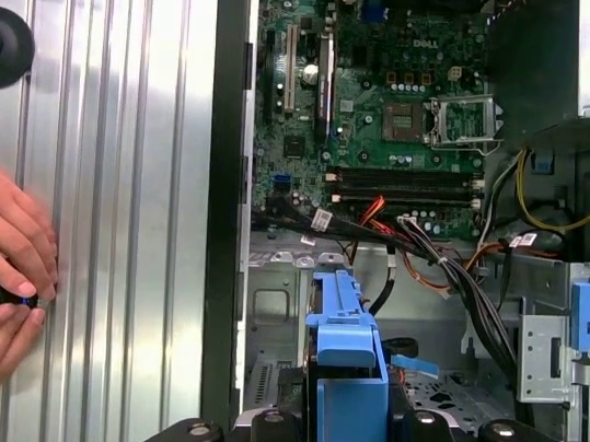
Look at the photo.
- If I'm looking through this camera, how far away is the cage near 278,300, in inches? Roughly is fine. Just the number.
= 18
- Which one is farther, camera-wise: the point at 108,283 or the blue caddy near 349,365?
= point at 108,283
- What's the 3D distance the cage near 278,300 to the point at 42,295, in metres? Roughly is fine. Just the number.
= 0.23
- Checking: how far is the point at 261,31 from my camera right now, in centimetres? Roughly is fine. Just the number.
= 44
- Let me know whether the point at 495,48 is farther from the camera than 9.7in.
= yes
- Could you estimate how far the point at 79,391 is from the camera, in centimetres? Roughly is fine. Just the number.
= 45
